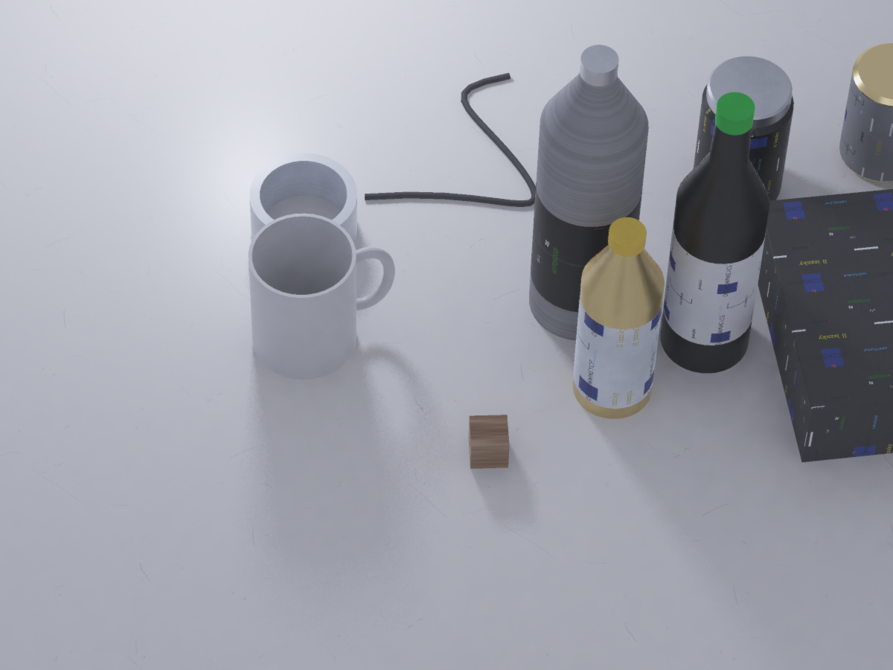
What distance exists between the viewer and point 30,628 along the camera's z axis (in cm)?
258.6

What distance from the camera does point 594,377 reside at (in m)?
2.683

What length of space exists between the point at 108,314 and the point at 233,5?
1.226 ft

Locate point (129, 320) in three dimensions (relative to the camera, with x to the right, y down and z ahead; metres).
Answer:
(-0.272, -0.012, 2.774)

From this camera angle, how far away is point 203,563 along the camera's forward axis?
103.41 inches

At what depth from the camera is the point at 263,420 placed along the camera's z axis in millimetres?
2714

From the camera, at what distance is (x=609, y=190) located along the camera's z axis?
261.2 centimetres

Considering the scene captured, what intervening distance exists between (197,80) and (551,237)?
0.436 meters

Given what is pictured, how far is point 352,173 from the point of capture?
2.878m

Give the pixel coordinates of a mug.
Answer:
(308, 269)

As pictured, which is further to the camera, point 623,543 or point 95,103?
point 95,103

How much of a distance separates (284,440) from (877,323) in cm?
50.4

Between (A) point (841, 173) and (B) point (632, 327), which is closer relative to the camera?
(B) point (632, 327)

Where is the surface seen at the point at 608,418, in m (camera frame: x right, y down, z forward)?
(0.136, 0.070, 2.720)

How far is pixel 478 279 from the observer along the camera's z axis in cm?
280.8

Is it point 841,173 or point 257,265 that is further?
point 841,173

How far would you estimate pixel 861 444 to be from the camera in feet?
8.818

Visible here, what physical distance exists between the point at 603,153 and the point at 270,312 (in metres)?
0.315
